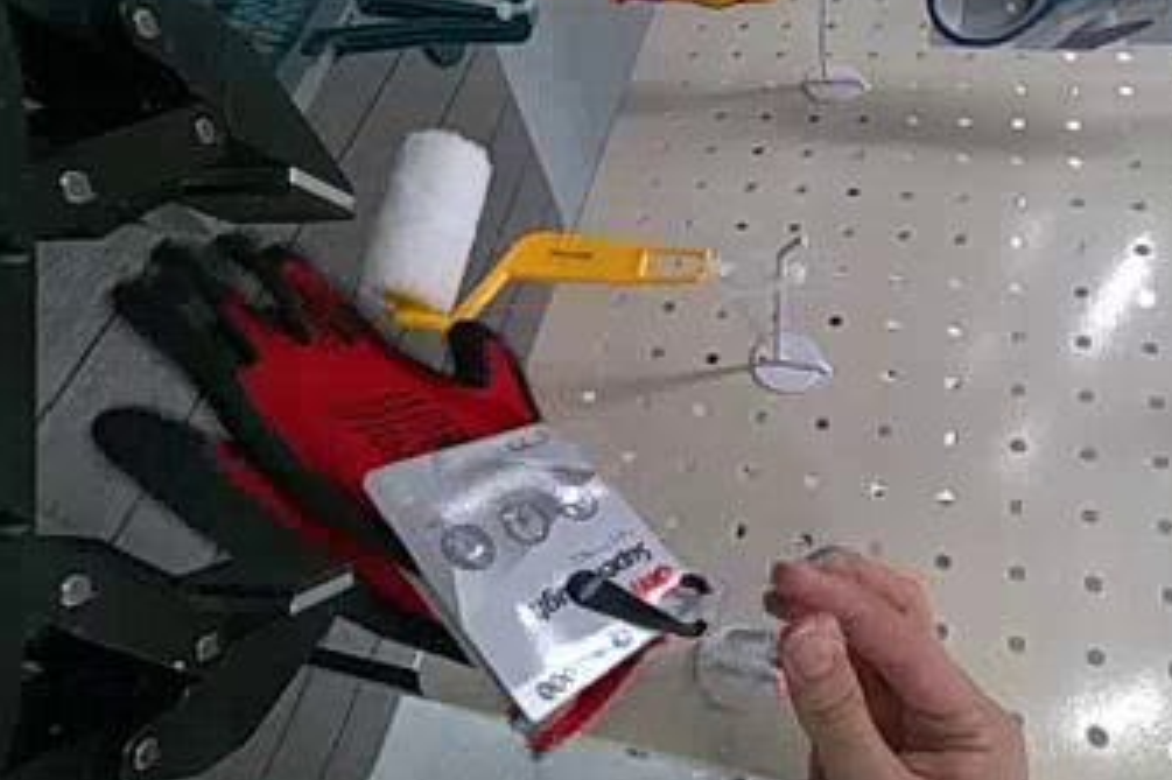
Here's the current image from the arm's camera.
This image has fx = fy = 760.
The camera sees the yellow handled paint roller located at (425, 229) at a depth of 32.8 centimetres.
